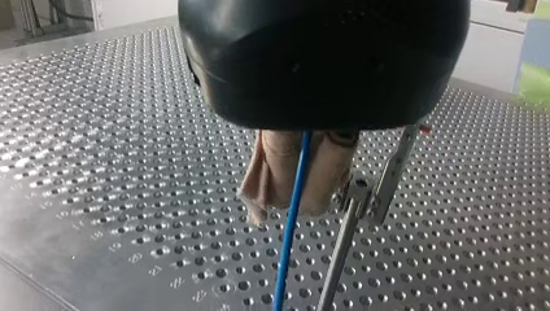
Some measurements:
Judging from the image, how far is the spot at <3, 62> from the post at <340, 249>?
1. 0.568 metres
2. 1.032 metres
3. 0.313 metres
4. 1.874 metres

1

Is the post at <340, 249> nearer to the point the photo was taken from than the clip at <389, 180>?
1. No
2. Yes

1

Is the spot at <411, 130> in excess of 0.2 metres from the lens?
1. Yes
2. No

2

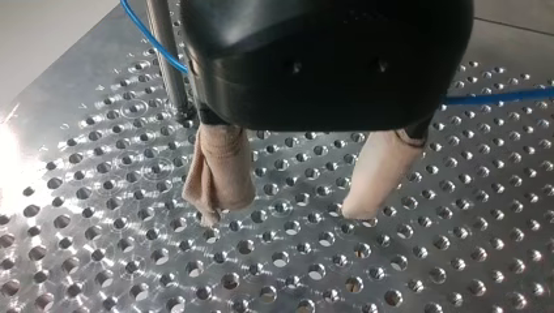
Judging from the image, how far is the thin metal post at <166, 61> from the spot at <140, 294>?
1. 0.267 metres
2. 0.188 metres
3. 0.380 metres
4. 0.132 metres

4

Is the thin metal post at <166, 61> in excess of 0.4 metres from the lens?
1. No
2. Yes

1

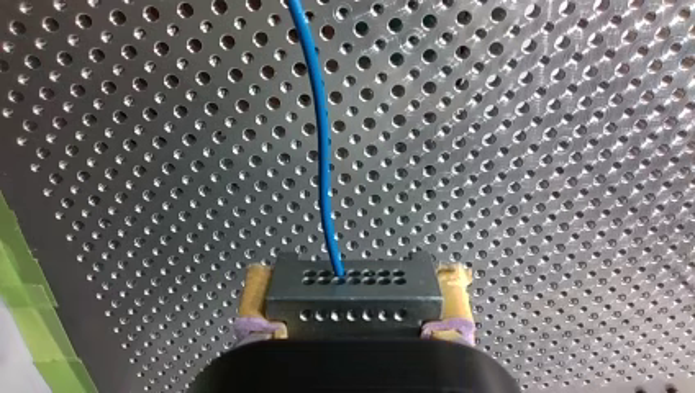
Judging from the image, how far is the spot at <559, 261> from the connector at <353, 295>?
1. 0.187 metres
2. 0.329 metres
3. 0.106 metres

2

Is the connector at <353, 295> in excess of 0.08 metres from the lens?
1. No
2. Yes

2

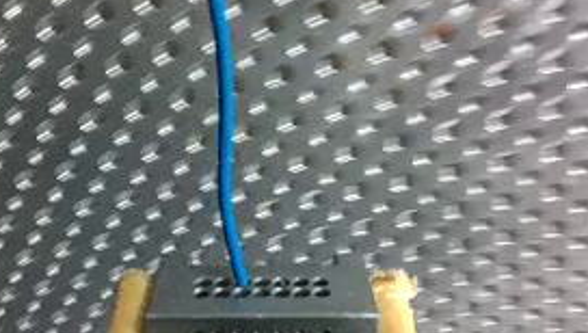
Judging from the image, how far is the spot at <444, 5> from the spot at <141, 104>?
1. 0.123 metres
2. 0.060 metres
3. 0.029 metres
4. 0.014 metres

1

Is the spot at <528, 143> in excess of 0.2 metres from the lens?
1. Yes
2. No

1

